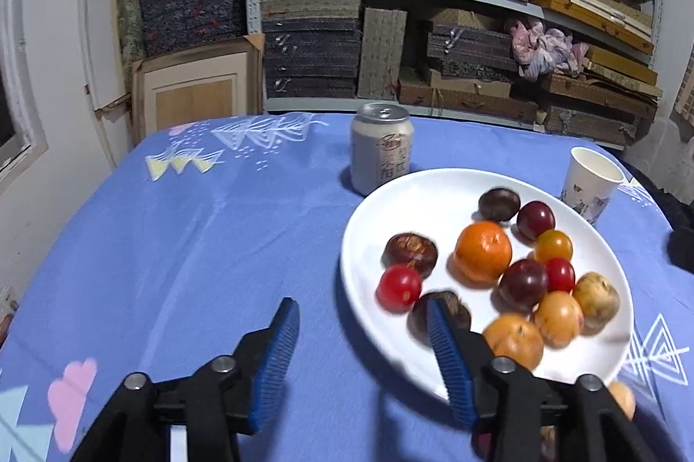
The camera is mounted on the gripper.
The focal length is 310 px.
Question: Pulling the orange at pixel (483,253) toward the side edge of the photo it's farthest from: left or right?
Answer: left

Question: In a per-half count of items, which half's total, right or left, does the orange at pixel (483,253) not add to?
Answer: left

